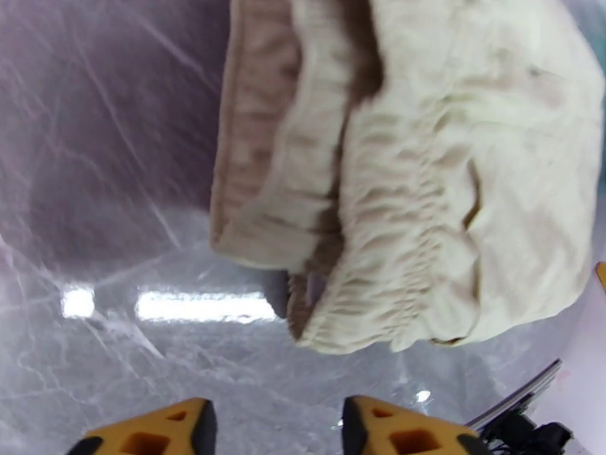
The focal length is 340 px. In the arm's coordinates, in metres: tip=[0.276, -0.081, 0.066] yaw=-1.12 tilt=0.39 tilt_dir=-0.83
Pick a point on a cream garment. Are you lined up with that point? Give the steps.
Cream garment: at (467, 179)
Going straight down, the gripper lands at: (231, 307)
Offset right in the image ≈ 0.090 m
Offset up in the image ≈ 0.058 m
Image right, in the arm's axes = (cos(yaw), sin(yaw)) = (cos(-1.12), sin(-1.12)) = (0.436, -0.900)
Image up, in the arm's axes = (-sin(yaw), cos(yaw)) = (0.900, 0.436)
Move = offset right × image right + offset up × image up = 0.090 × (0.436, -0.900) + 0.058 × (0.900, 0.436) = (0.091, -0.056) m
Target = tip + move = (0.276, -0.081) + (0.091, -0.056) = (0.367, -0.137) m
Length of the move = √(0.091² + (-0.056)²) = 0.107 m
Lined up (within 0.02 m)? 0.107 ≥ 0.02, so no
